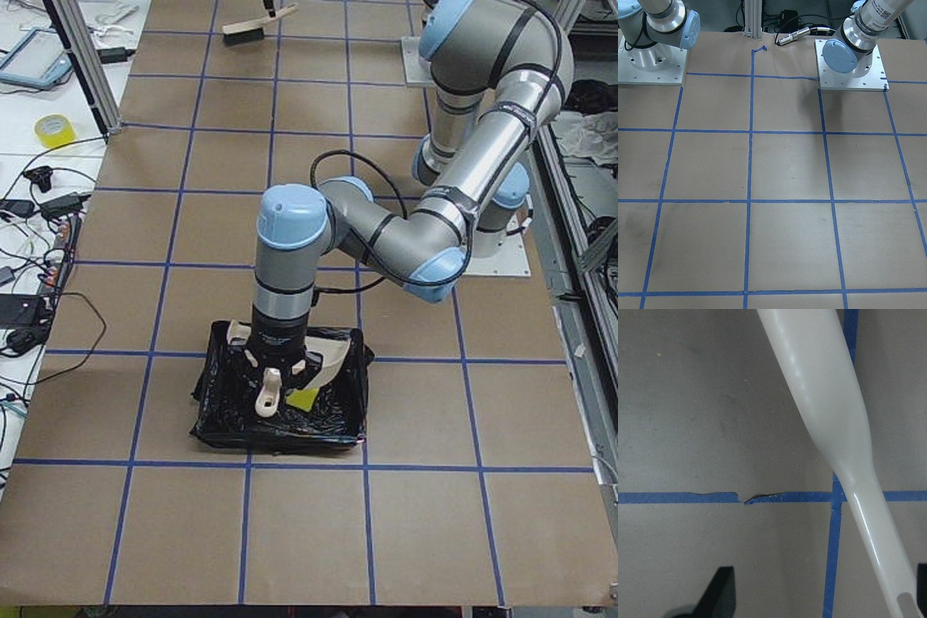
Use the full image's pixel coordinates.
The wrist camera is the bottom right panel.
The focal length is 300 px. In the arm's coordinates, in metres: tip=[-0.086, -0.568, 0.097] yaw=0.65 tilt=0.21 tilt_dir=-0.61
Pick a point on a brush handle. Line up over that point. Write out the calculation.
Brush handle: pixel (852, 451)
Spot straight below the gripper: (808, 499)
Error right in the image ≈ 0.022 m
Error up in the image ≈ 0.057 m
Image right, in the arm's axes = (cos(yaw), sin(yaw)) = (cos(0.65), sin(0.65)) = (0.796, 0.605)
Image up, in the arm's axes = (-sin(yaw), cos(yaw)) = (-0.605, 0.796)
Move = error right × image right + error up × image up = 0.022 × (0.796, 0.605) + 0.057 × (-0.605, 0.796) = (-0.017, 0.059) m
Goal = tip + move = (-0.086, -0.568) + (-0.017, 0.059) = (-0.103, -0.509) m
Length of the move = √((-0.017)² + 0.059²) = 0.061 m
Lined up already (within 0.02 m)? 0.061 ≥ 0.02, so no
